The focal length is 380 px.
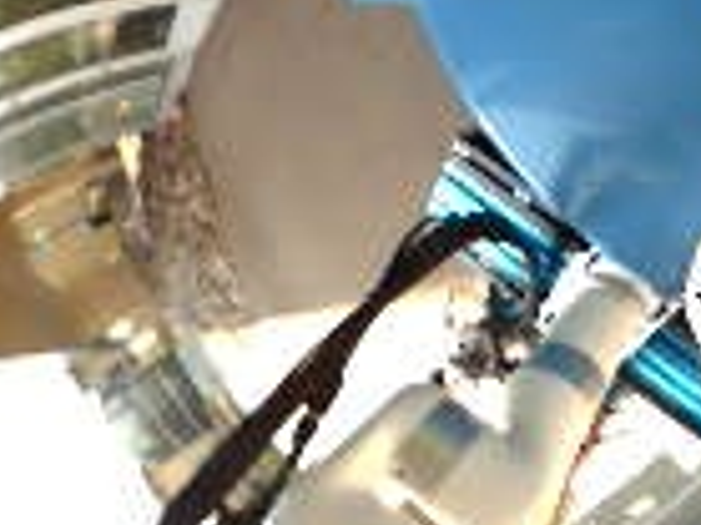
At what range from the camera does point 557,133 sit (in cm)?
33.1

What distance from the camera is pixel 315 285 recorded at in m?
3.075

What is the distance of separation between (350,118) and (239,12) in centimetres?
137.8

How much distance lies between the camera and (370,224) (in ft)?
6.915

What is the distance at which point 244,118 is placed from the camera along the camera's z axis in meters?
2.896

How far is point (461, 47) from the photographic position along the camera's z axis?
37.6cm

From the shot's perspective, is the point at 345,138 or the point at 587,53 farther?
the point at 345,138

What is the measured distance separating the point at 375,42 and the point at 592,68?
1.460m

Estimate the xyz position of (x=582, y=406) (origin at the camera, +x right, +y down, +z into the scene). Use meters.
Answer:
(0.206, 0.147, 0.312)

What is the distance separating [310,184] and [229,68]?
1.246 metres

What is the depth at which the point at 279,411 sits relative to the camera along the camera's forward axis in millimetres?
293

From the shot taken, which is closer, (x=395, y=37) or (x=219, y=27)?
(x=395, y=37)

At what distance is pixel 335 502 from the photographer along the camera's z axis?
28.6 centimetres

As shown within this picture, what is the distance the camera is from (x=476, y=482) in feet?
0.941

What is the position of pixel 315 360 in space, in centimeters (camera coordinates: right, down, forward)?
(-3.0, 7.5, 31.0)

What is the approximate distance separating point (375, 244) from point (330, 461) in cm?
187.8

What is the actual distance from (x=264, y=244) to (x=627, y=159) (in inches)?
136.97

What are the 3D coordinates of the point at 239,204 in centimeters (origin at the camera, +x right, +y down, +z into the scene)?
(-104.9, -50.8, 372.2)

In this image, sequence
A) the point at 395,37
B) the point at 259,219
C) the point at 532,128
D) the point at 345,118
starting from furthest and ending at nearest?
the point at 259,219 → the point at 345,118 → the point at 395,37 → the point at 532,128

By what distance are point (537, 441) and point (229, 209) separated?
4.050 meters

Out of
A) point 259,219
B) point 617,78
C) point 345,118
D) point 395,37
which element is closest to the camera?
point 617,78

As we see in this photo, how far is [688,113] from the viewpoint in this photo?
0.708 ft
